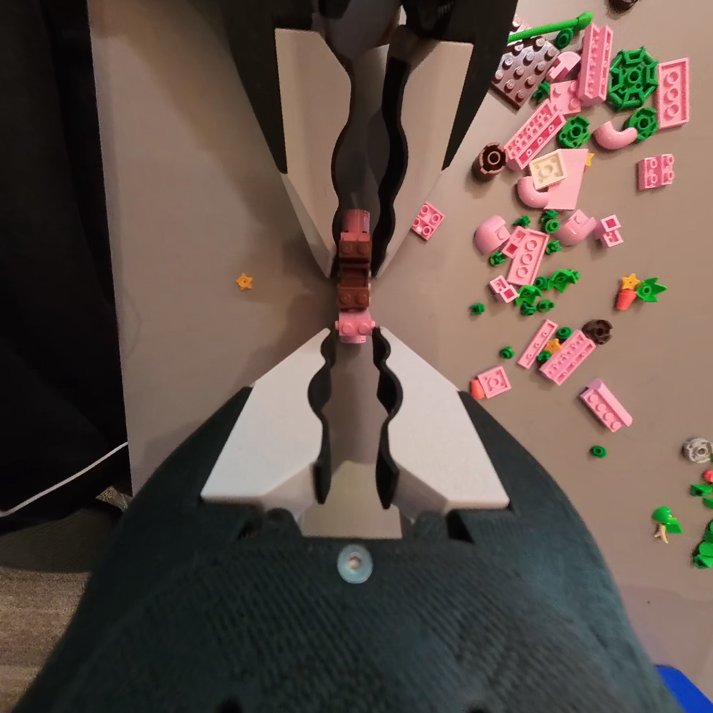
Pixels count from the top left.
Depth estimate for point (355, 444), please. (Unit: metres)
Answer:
0.203 m
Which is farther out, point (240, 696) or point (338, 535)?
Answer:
Point (338, 535)
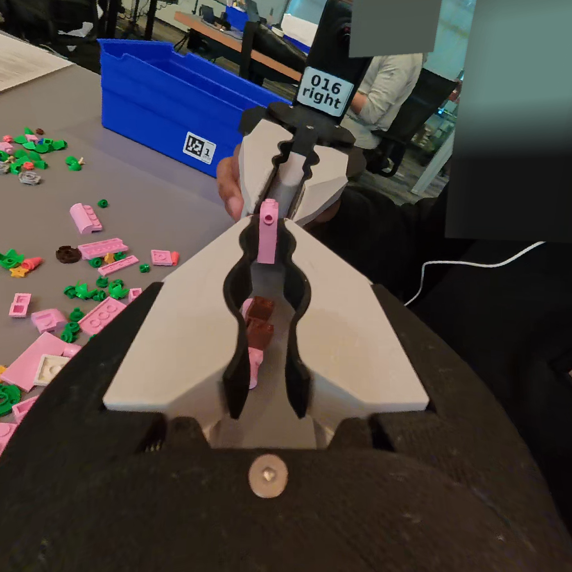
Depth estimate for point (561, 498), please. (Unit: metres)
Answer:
0.192 m
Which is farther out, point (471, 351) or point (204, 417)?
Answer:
Point (471, 351)
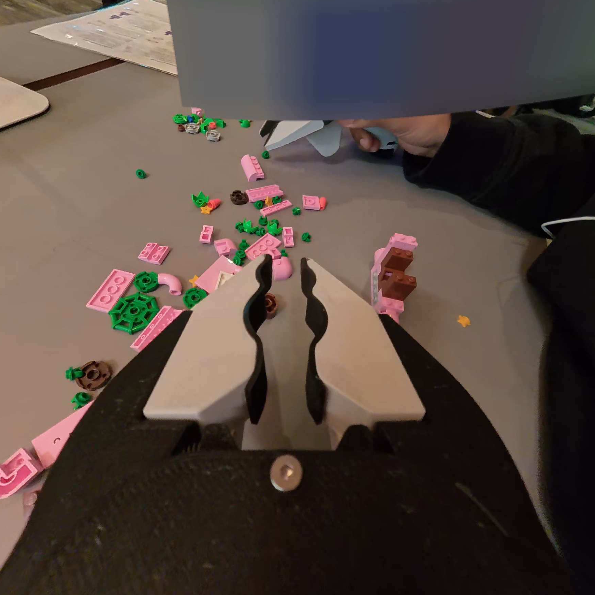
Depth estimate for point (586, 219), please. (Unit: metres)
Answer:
0.225 m
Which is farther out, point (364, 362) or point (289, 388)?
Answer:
Point (289, 388)
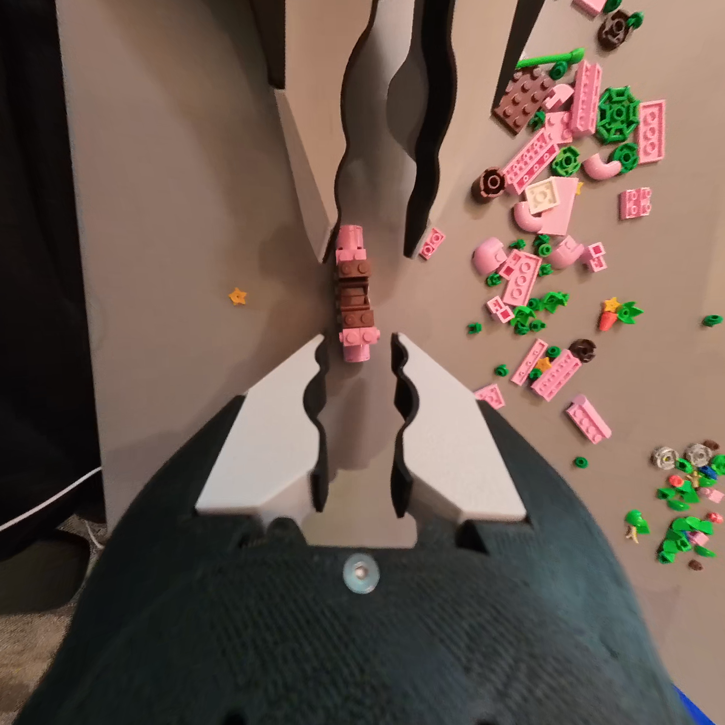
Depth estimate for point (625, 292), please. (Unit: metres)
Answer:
0.199 m
